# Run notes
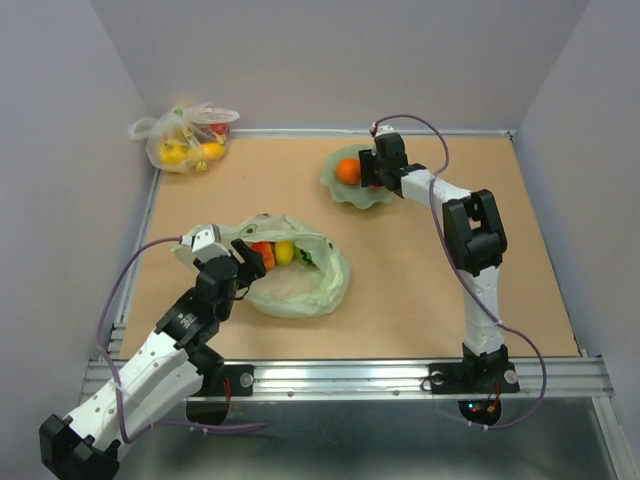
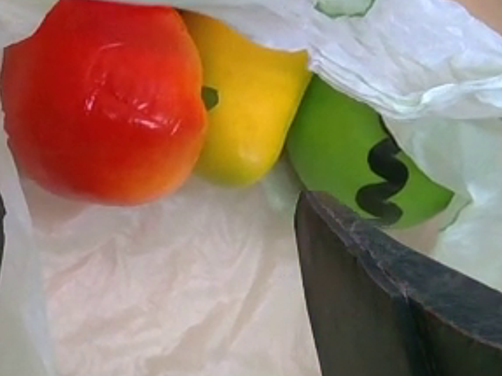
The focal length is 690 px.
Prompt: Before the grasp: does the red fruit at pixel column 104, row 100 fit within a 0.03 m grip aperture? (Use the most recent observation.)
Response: Nope.

